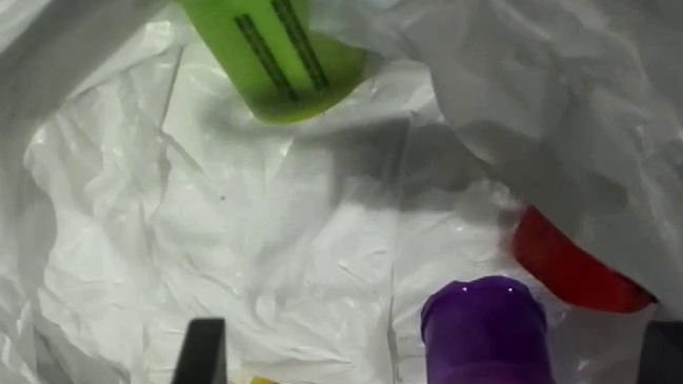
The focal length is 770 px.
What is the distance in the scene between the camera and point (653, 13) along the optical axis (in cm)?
17.5

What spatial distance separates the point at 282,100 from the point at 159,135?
0.07 m

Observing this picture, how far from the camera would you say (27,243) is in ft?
0.92

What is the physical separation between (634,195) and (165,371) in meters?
0.21

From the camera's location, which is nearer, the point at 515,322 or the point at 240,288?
the point at 515,322

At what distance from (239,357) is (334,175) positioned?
0.09 meters

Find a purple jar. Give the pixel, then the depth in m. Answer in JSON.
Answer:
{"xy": [493, 383], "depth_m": 0.244}

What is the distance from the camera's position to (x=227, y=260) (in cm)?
28.6

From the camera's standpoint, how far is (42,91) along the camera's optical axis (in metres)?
0.25

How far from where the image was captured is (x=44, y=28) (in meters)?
0.24

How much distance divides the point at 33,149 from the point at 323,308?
0.12m

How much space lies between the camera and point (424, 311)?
29.0 cm

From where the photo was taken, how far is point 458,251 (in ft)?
0.91

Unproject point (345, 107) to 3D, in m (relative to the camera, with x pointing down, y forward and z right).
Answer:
(-0.027, 0.253, 0.001)

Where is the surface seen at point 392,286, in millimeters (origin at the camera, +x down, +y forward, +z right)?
(36, 288, 19)

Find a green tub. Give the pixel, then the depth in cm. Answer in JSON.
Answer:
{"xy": [272, 42], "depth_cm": 20.0}

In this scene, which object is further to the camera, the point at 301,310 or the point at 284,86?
the point at 301,310

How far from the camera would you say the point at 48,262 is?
0.962 ft

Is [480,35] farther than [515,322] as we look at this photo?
No
